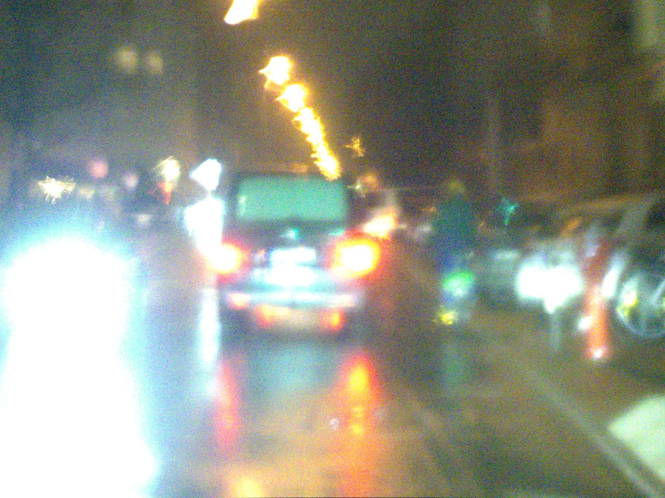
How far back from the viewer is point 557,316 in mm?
13656

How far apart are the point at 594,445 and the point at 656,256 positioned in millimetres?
6387

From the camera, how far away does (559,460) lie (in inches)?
312

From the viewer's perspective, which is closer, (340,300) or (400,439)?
(400,439)

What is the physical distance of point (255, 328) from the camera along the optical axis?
16.5m

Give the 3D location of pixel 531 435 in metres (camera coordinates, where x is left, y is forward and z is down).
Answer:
(-1.23, 8.80, 1.15)

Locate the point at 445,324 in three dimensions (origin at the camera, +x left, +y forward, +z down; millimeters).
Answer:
(-1330, 16688, 878)

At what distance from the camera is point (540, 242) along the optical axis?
54.8 feet

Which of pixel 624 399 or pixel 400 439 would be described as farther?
pixel 624 399

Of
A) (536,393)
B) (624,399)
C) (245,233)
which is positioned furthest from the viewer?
(245,233)

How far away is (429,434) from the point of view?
8.68 meters

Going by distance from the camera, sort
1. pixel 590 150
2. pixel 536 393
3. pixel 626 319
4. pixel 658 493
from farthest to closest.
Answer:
pixel 590 150
pixel 626 319
pixel 536 393
pixel 658 493

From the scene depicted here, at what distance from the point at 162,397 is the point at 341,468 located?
9.07ft

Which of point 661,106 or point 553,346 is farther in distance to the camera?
point 661,106

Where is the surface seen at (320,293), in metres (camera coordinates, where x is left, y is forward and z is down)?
(0.14, 16.50, 0.51)

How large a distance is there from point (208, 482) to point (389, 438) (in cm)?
142

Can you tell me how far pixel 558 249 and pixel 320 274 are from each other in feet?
12.0

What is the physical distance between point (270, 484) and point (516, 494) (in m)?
1.27

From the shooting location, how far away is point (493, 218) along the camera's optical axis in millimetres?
16856

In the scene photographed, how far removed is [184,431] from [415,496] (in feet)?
7.12

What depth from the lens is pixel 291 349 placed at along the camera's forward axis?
16575 millimetres

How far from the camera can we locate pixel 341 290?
1660cm

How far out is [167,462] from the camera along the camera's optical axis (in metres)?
7.97
